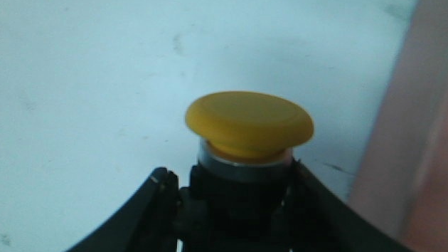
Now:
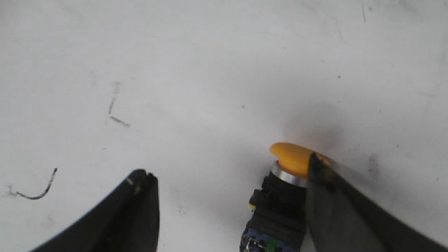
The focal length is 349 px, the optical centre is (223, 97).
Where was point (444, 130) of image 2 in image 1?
[226, 9]
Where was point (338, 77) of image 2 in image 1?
out of view
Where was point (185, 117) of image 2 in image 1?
[20, 27]
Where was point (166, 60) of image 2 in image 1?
out of view
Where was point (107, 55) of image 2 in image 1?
out of view
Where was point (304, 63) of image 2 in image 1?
out of view
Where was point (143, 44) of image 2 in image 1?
out of view
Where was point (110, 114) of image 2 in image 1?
out of view
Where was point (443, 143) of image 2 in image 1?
[227, 20]
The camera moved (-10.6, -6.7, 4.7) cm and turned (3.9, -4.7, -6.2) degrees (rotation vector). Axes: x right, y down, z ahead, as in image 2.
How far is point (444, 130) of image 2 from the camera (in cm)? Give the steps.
In image 1: (226, 9)
Lens distortion: small
Corrected for the turn = (226, 9) rotated by (-3.9, 4.7, 6.2) degrees = (263, 36)
Parallax in x = 263 - 444 = -181 px
Pixels from centre = 263 - 223 = 40 px
Depth = (focal length · move right - pixels from centre · move ahead) / parallax = (349 · (-10.6) - 40 · 4.7) / (-181) = (-3699.4 - 188) / (-181) = -3887.4 / (-181) = 21.5 cm
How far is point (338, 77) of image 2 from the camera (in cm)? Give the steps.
In image 1: out of view, so can't triangulate
Estimated depth ≈ 23.2 cm
